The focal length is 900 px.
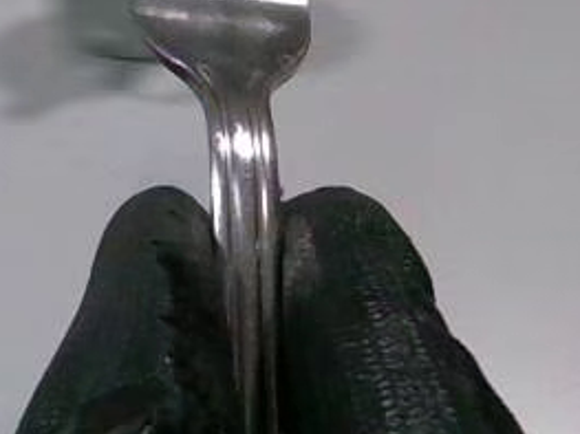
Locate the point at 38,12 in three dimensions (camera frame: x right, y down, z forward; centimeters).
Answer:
(-12.0, -9.7, 41.2)

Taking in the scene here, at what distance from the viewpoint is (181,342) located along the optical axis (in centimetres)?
6.8

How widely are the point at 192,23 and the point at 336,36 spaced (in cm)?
29.0

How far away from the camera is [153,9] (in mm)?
119

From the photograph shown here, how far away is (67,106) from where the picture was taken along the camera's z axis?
1.155 ft

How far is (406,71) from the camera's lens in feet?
1.25

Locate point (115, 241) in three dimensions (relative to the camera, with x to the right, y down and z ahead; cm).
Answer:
(-1.7, 0.2, 8.4)

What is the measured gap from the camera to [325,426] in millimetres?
67

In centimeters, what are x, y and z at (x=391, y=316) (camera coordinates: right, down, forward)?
(0.7, 0.8, 7.2)

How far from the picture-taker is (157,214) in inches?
3.43

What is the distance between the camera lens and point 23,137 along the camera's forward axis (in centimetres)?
33.5

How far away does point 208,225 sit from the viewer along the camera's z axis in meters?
0.09

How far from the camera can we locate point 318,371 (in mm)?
70
